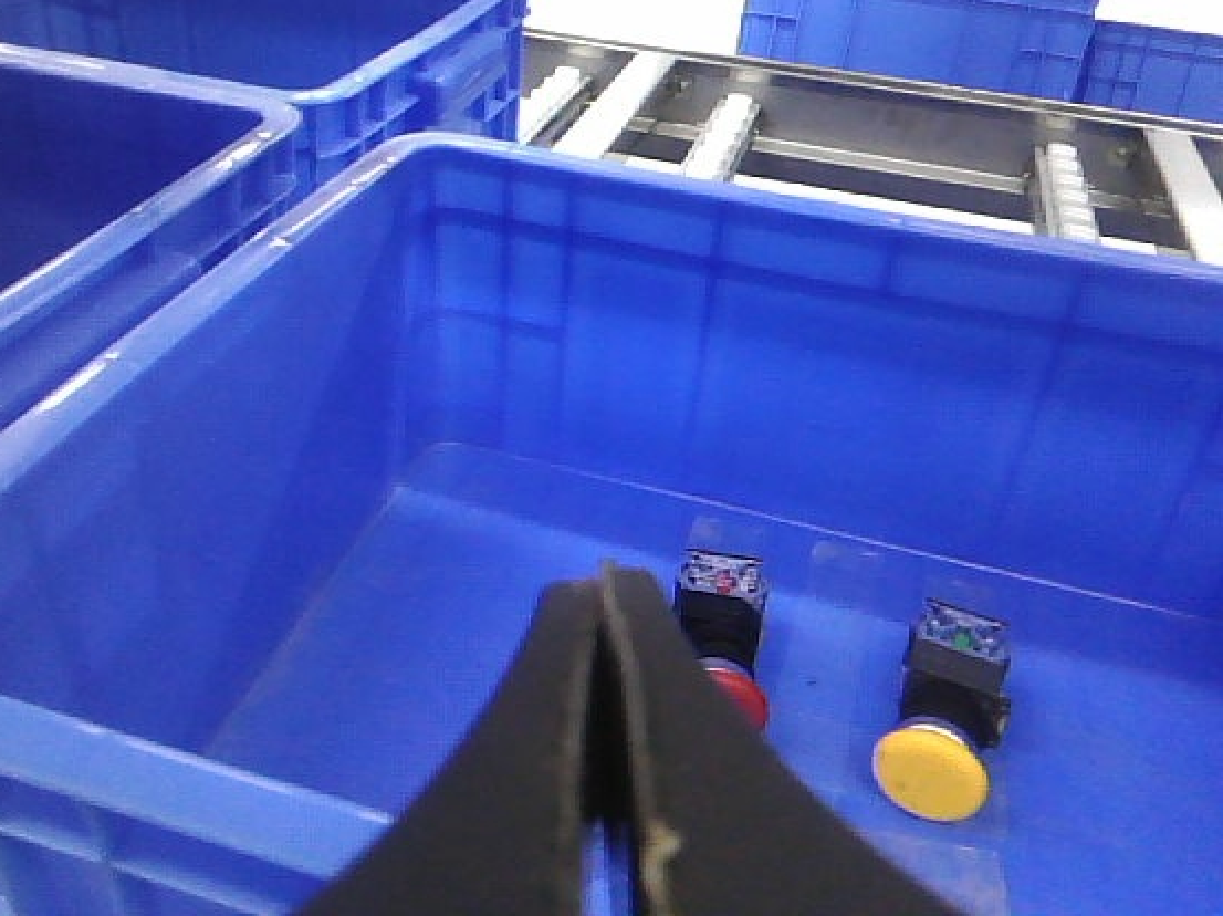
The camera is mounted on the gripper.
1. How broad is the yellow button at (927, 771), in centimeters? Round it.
4
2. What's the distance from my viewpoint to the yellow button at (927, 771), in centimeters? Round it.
37
